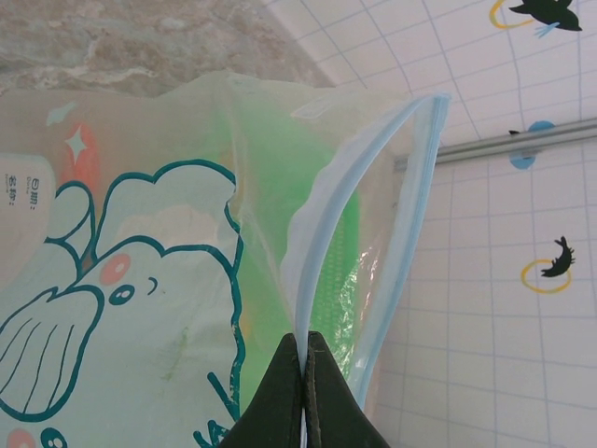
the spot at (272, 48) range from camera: 546 millimetres
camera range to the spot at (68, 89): 314 millimetres
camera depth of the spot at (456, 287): 786 millimetres
